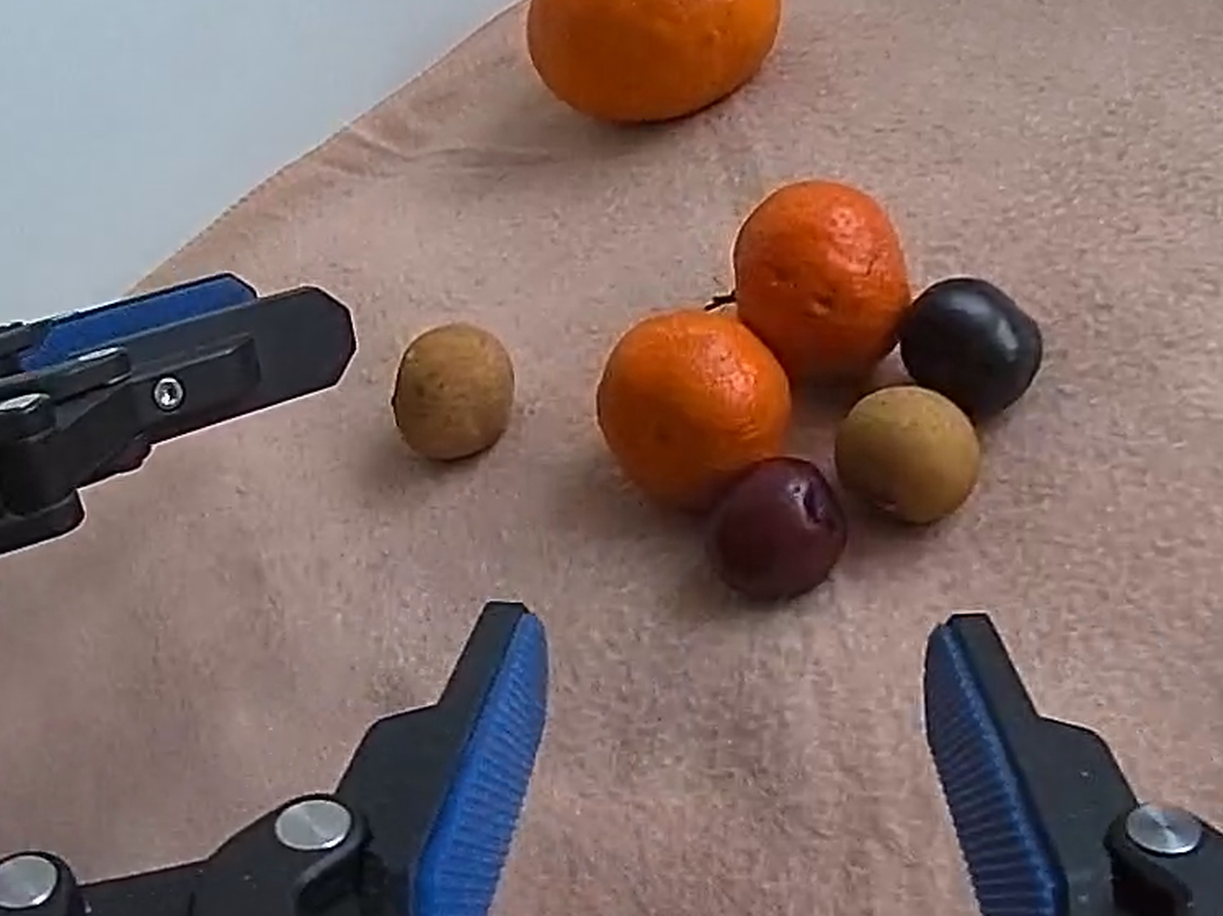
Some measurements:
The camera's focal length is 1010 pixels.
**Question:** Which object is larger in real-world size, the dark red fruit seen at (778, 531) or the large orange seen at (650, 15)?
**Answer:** the large orange

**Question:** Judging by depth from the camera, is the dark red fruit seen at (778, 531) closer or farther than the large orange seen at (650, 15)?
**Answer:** closer

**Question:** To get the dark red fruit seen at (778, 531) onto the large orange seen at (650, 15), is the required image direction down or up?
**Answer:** up

